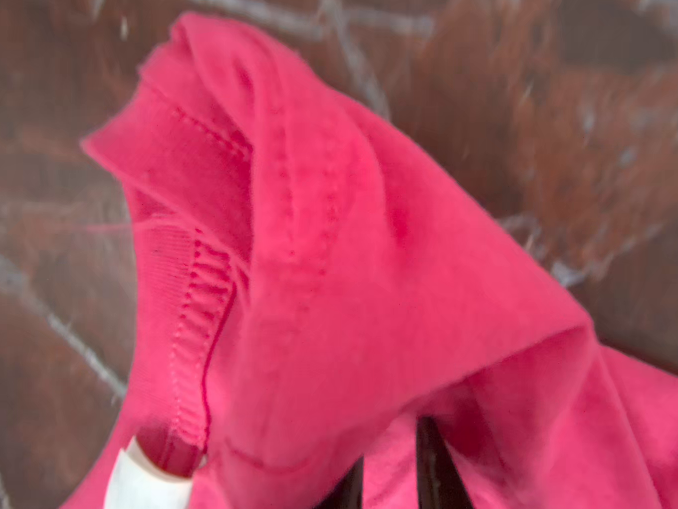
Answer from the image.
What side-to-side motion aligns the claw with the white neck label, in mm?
left 72

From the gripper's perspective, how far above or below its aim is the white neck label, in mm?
down 21

